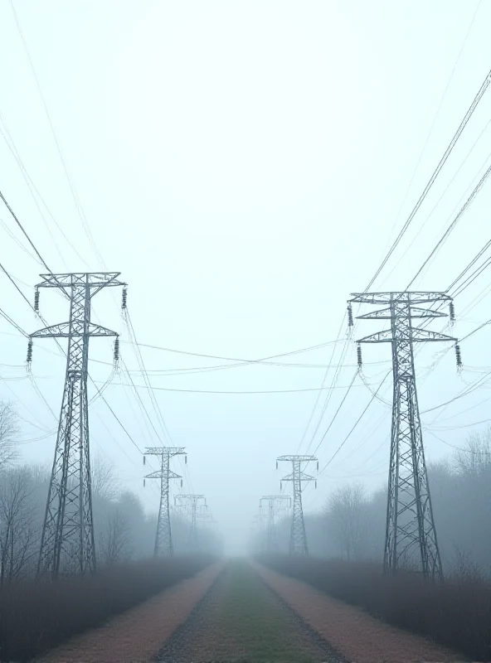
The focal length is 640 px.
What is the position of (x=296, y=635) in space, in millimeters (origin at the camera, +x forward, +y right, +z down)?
(18109, 1447, 8624)

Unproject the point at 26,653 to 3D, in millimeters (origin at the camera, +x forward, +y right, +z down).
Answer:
(14359, -4935, 7249)

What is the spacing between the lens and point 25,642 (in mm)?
14484

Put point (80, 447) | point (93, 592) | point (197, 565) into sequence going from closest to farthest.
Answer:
point (93, 592) → point (80, 447) → point (197, 565)

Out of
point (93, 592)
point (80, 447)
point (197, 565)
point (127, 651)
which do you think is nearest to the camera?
point (127, 651)

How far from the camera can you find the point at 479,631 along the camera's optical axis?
48.6 feet

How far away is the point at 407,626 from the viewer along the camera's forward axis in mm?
19156

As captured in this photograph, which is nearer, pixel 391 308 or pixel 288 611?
pixel 288 611

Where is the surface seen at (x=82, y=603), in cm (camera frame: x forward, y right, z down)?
(1969, -503, 840)

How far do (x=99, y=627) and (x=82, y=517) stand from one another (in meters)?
7.48

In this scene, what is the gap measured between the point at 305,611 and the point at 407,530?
4628 centimetres

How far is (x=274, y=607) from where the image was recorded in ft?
85.0

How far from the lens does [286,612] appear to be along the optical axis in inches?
947

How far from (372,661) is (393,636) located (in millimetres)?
4546

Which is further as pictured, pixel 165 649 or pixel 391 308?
pixel 391 308

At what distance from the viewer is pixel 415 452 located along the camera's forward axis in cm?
2897

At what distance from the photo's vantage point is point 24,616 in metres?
15.3

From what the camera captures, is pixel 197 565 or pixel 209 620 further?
pixel 197 565

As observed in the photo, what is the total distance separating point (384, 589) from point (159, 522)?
44.8m

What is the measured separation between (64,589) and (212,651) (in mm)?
6809

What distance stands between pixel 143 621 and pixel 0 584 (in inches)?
213

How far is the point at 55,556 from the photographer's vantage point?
85.3ft

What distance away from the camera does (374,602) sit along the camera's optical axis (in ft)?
76.6
